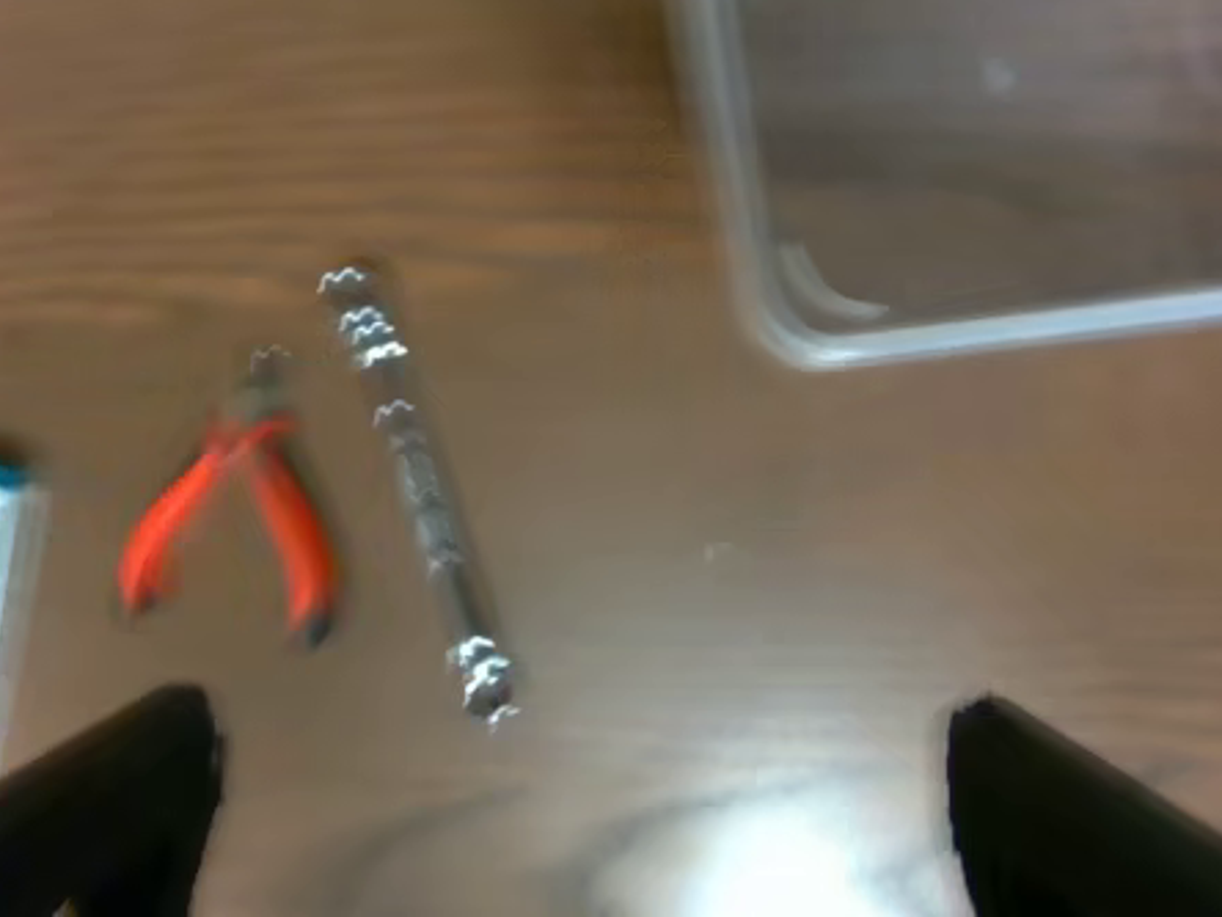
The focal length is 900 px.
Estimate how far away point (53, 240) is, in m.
0.342
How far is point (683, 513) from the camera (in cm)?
30.8
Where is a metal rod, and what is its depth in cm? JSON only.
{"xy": [350, 287], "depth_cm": 32.5}
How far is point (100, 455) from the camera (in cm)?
33.9
